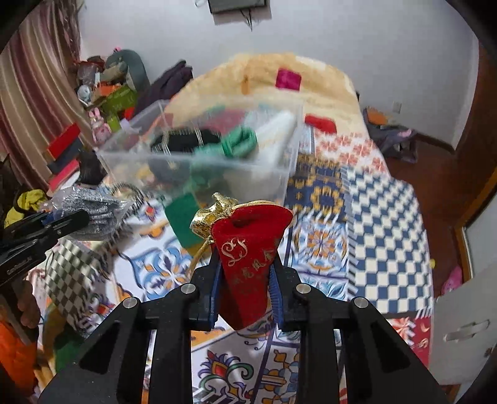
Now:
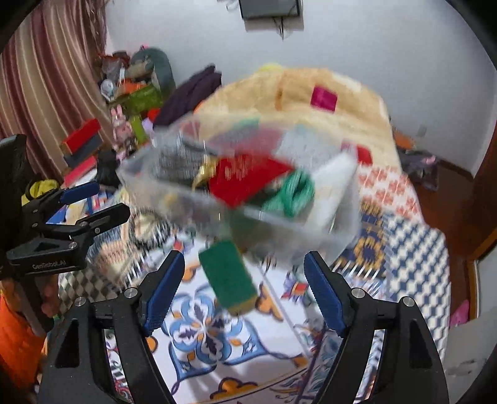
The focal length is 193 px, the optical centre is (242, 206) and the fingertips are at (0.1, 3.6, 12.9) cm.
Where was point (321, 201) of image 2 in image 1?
[266, 149]
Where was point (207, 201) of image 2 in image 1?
[165, 159]
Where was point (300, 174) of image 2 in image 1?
[242, 127]
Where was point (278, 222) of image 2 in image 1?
[220, 163]
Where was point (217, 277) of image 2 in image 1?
[179, 224]
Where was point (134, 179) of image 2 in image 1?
[110, 155]
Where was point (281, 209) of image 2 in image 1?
[222, 152]
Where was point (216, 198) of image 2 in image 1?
[170, 152]
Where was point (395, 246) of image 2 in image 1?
[355, 194]
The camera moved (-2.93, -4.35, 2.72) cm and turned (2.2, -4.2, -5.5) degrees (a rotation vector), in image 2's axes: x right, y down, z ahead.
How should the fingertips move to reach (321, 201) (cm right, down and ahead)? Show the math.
In image 1: (266, 149)
Lens distortion: small
With the camera's turn undone = (266, 149) rotated by (-2.2, 4.2, 5.5) degrees = (285, 160)
Parallax in y = 160 - 201 = -41 px
Pixels from centre = 160 - 206 = -46 px
Depth = (focal length * move down - pixels from centre * move ahead) / parallax = (193 * (-4.35) - (-46) * 2.72) / (-41) = (-839.55 - (-125.12)) / (-41) = -714.43 / (-41) = 17.4 cm
Right of the camera: about 7.6 cm
Down from the camera: about -0.4 cm
Offset = (right, down, depth) - fingertips = (7.6, -0.4, 17.4) - (0.1, 3.6, 12.9) = (7.5, -4.0, 4.5) cm
Between the fingers? no
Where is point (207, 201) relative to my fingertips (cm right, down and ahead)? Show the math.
In image 1: (165, 159)
Lens distortion: too large to triangulate
Estimated depth: about 15.5 cm
Right of the camera = (x - centre x) * depth / focal length = (207 - 242) * 15.5 / 193 = -2.8 cm
Down from the camera = (y - centre y) * depth / focal length = (201 - 206) * 15.5 / 193 = -0.4 cm
Offset = (right, down, depth) - fingertips = (-2.8, -0.4, 15.5) - (0.1, 3.6, 12.9) = (-2.9, -4.0, 2.6) cm
Between the fingers? no
